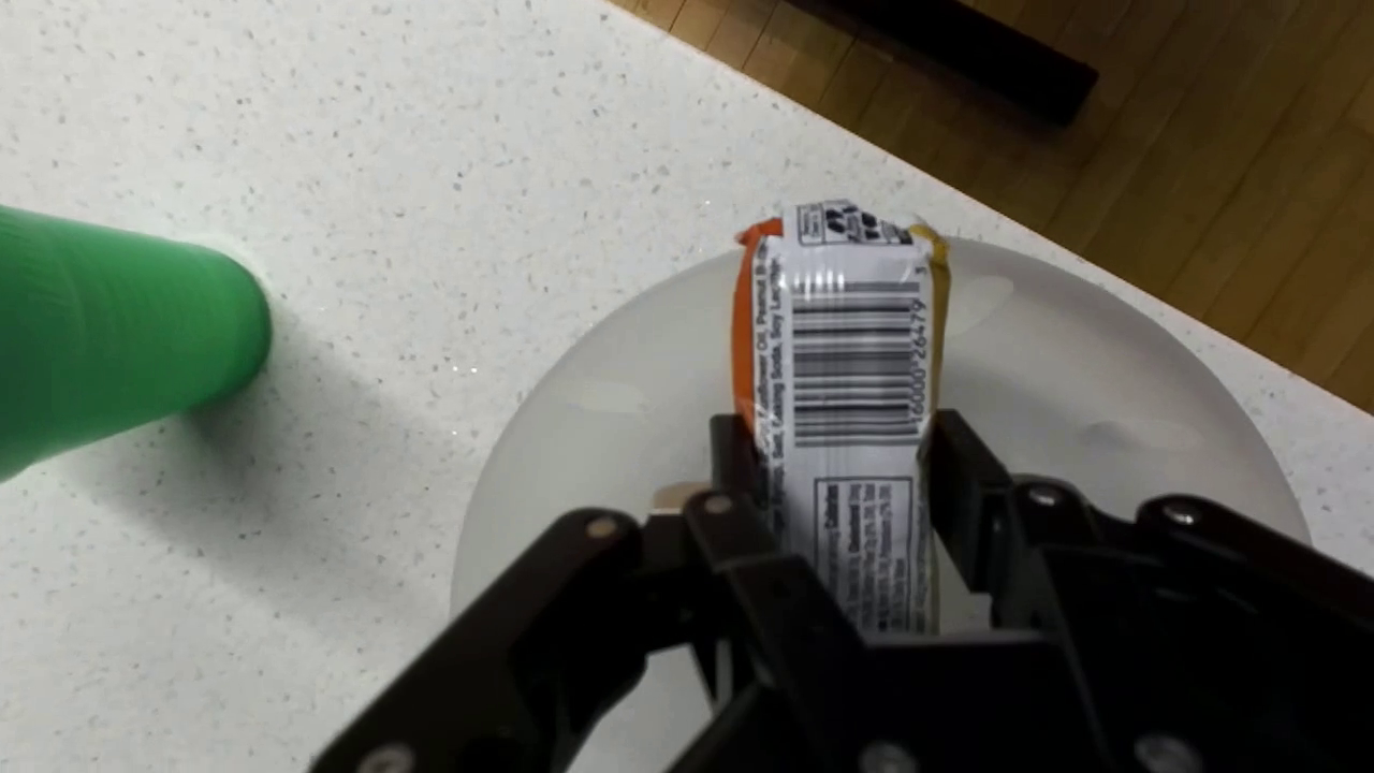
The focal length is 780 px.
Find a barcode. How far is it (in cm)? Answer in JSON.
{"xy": [856, 323], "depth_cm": 15.7}
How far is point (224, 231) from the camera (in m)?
0.289
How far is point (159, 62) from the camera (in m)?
0.285
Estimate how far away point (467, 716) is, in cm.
8.3
